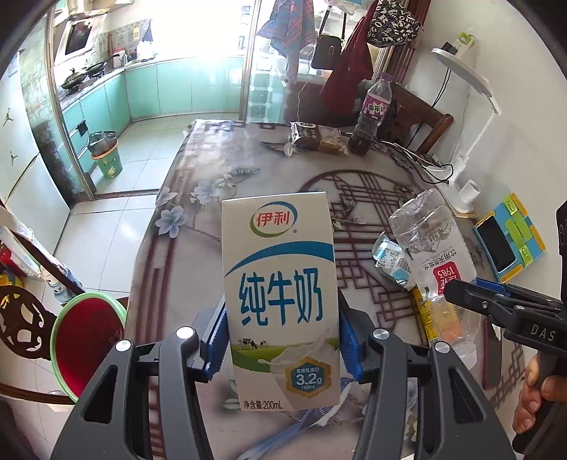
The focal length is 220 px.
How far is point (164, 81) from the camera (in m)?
1.672
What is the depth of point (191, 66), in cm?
162.2
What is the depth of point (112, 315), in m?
0.328
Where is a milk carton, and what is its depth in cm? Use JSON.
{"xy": [278, 254], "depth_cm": 9.6}
